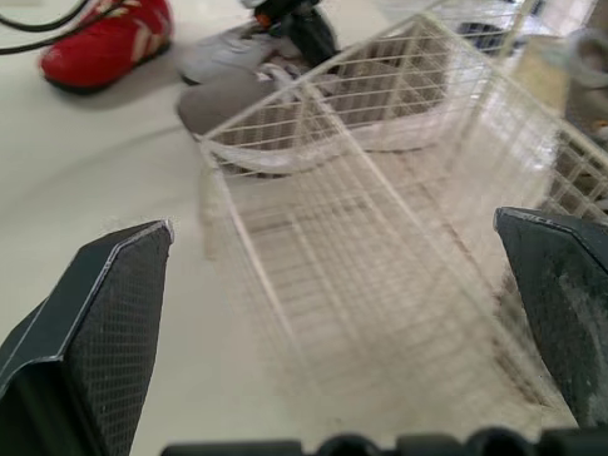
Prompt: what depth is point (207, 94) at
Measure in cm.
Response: 40.1

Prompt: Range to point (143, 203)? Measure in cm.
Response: 38.9

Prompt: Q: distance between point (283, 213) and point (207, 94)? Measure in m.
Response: 0.117

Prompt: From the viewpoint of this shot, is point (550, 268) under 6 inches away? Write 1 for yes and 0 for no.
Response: 1

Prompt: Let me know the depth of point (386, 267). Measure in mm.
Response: 388

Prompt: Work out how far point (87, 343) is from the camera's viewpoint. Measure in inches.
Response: 2.5

